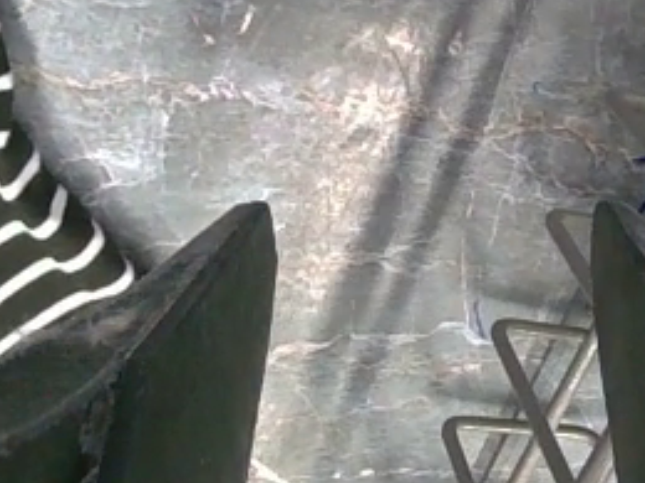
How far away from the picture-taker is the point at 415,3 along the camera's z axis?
17.4 centimetres

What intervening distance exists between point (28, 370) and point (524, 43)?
0.119 meters

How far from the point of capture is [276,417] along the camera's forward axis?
0.227 metres

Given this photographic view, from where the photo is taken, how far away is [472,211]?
0.662 feet

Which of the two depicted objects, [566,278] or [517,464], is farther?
[517,464]

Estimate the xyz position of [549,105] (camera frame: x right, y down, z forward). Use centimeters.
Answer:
(4.5, -2.7, 18.9)

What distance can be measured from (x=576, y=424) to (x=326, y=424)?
0.206 ft

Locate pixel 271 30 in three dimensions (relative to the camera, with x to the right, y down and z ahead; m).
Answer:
(-0.009, -0.038, 0.174)

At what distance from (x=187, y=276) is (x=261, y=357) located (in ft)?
0.097

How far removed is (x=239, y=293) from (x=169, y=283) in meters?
0.013

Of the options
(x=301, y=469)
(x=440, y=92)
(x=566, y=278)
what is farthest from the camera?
(x=301, y=469)

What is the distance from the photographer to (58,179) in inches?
7.31

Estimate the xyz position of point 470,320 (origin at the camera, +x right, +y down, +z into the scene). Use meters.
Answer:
(0.033, 0.017, 0.218)

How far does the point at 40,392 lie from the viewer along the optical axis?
0.286ft

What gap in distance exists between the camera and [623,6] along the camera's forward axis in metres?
0.178

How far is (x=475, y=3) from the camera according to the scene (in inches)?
6.88

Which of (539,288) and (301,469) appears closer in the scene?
(539,288)

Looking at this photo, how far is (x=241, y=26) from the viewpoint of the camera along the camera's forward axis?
17.2 centimetres

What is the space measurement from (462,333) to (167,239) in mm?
69

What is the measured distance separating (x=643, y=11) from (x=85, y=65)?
105 millimetres

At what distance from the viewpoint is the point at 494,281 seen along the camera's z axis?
0.213 meters

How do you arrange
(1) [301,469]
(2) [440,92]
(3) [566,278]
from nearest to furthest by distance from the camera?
(2) [440,92] < (3) [566,278] < (1) [301,469]
